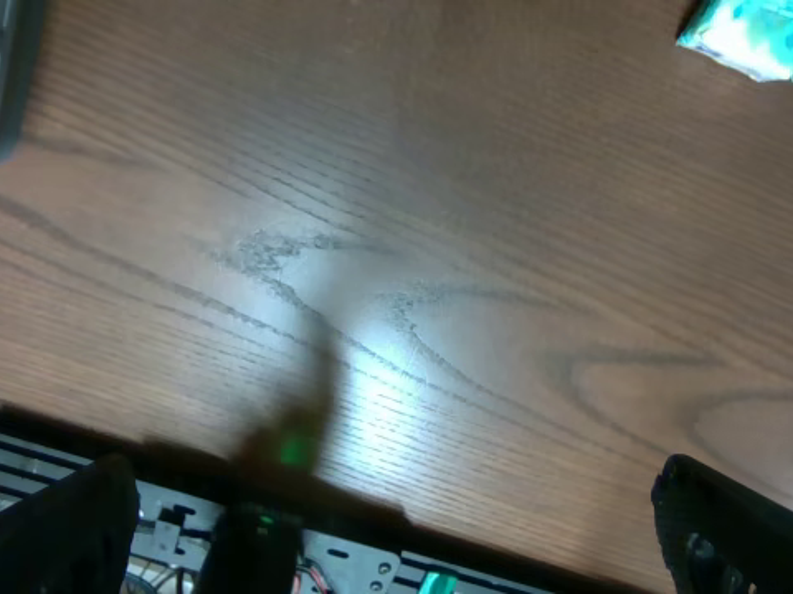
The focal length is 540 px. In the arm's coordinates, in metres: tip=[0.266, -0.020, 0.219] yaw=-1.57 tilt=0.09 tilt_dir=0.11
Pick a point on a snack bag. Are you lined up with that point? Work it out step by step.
Snack bag: at (755, 33)
Spot straight below the gripper: (393, 212)
Error right in the picture ≈ 0.164 m
Error up in the picture ≈ 0.094 m
Picture right, in the arm's axes = (cos(yaw), sin(yaw)) = (cos(-1.57), sin(-1.57)) = (0.001, -1.000)
Picture up, in the arm's axes = (-sin(yaw), cos(yaw)) = (1.000, 0.001)
Move = error right × picture right + error up × picture up = 0.164 × (0.001, -1.000) + 0.094 × (1.000, 0.001) = (0.094, -0.164) m
Target = tip + move = (0.266, -0.020) + (0.094, -0.164) = (0.360, -0.184) m
Distance to move = √(0.094² + (-0.164)²) = 0.189 m
Lined up (within 0.02 m)? 0.189 ≥ 0.02, so no
